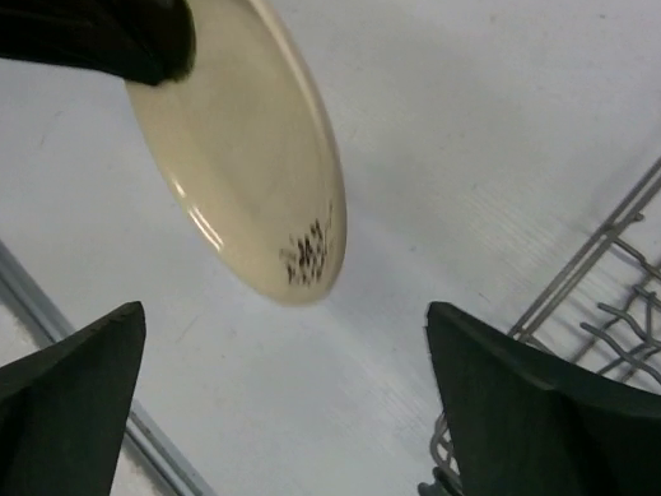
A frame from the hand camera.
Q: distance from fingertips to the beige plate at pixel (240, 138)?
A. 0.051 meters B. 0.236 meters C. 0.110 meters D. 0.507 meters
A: C.
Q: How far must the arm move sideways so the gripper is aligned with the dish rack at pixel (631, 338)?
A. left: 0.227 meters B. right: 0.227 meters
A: B.
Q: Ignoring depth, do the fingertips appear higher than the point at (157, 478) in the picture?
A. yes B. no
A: A.
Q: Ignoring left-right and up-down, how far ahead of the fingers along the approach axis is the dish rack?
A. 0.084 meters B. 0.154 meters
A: A.
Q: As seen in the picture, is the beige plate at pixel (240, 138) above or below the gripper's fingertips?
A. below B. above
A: B.
